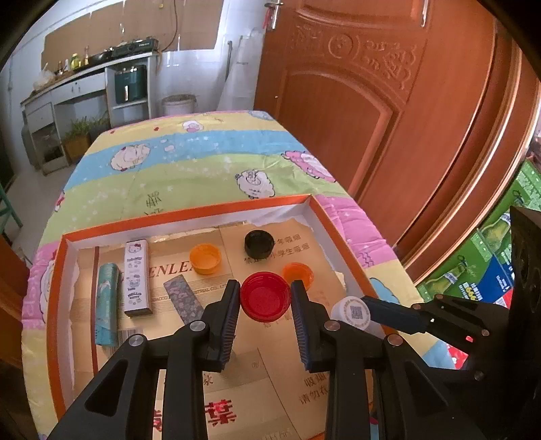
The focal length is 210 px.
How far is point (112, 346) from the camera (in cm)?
12.2
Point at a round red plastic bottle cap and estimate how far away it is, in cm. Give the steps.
Location: (265, 300)
Edge pixels: (265, 271), (265, 323)
Size in the image = 323 − 271 = 52 px
Physical size ≈ 3.1 cm
Distance from the camera = focal length × physical size ÷ size in the image = 210 × 3.1 ÷ 52 = 12.5 cm
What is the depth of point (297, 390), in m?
0.126
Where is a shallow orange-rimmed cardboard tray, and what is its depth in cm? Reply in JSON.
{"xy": [189, 214], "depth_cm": 20.4}
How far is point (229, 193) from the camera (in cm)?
27.6
